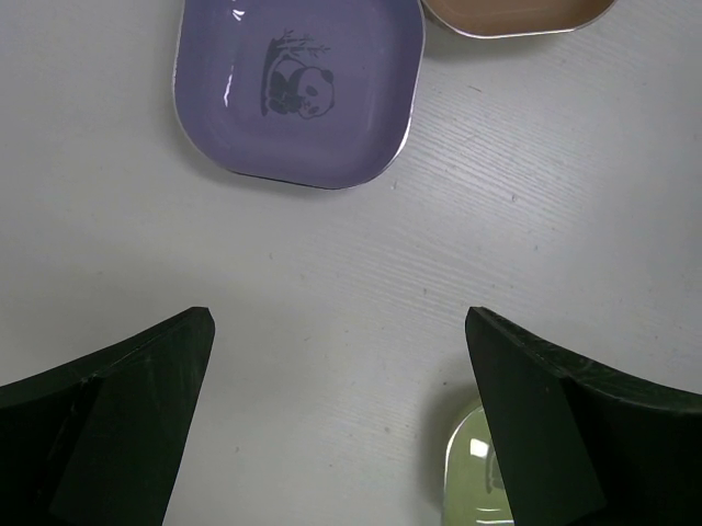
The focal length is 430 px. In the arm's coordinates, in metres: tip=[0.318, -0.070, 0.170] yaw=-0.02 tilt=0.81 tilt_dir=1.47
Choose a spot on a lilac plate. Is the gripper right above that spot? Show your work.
Lilac plate: at (293, 92)
Spot straight below the gripper: (325, 273)
Offset right in the picture ≈ -0.021 m
Offset up in the picture ≈ 0.122 m
Picture right, in the arm's axes = (cos(yaw), sin(yaw)) = (cos(-0.02), sin(-0.02)) = (1.000, -0.020)
Picture up, in the arm's axes = (-sin(yaw), cos(yaw)) = (0.020, 1.000)
Move = offset right × picture right + offset up × picture up = -0.021 × (1.000, -0.020) + 0.122 × (0.020, 1.000) = (-0.019, 0.122) m
Target = tip + move = (0.318, -0.070) + (-0.019, 0.122) = (0.299, 0.052) m
Length of the move = √((-0.019)² + 0.122²) = 0.123 m
Lined up (within 0.02 m)? 0.123 ≥ 0.02, so no
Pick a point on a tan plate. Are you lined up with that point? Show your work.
Tan plate: at (480, 19)
Spot straight below the gripper: (325, 273)
Offset right in the picture ≈ 0.106 m
Offset up in the picture ≈ 0.172 m
Picture right, in the arm's axes = (cos(yaw), sin(yaw)) = (cos(-0.02), sin(-0.02)) = (1.000, -0.020)
Picture up, in the arm's axes = (-sin(yaw), cos(yaw)) = (0.020, 1.000)
Move = offset right × picture right + offset up × picture up = 0.106 × (1.000, -0.020) + 0.172 × (0.020, 1.000) = (0.109, 0.170) m
Target = tip + move = (0.318, -0.070) + (0.109, 0.170) = (0.427, 0.100) m
Length of the move = √(0.109² + 0.170²) = 0.202 m
Lined up (within 0.02 m)? 0.202 ≥ 0.02, so no
